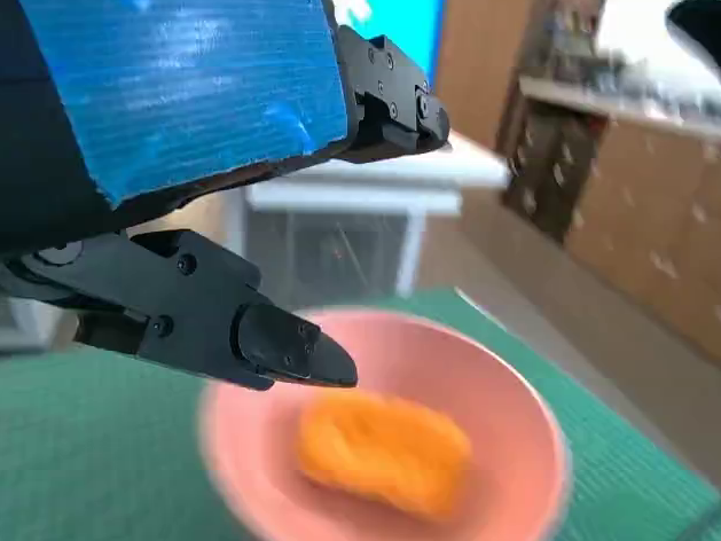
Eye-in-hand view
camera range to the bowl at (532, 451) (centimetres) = 25.5
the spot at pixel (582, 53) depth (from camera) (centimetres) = 286.6
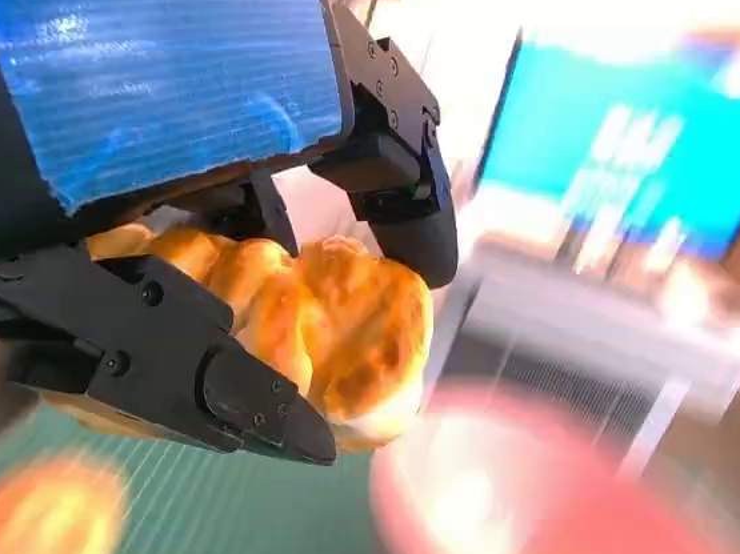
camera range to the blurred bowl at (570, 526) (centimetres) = 32.3
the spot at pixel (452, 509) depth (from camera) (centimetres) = 31.5
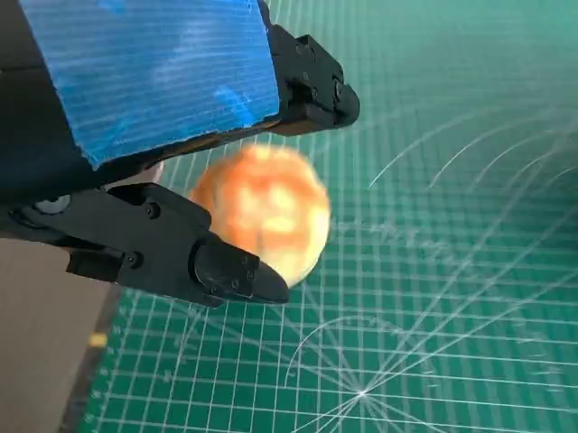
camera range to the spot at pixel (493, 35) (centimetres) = 29.0
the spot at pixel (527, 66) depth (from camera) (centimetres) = 26.8
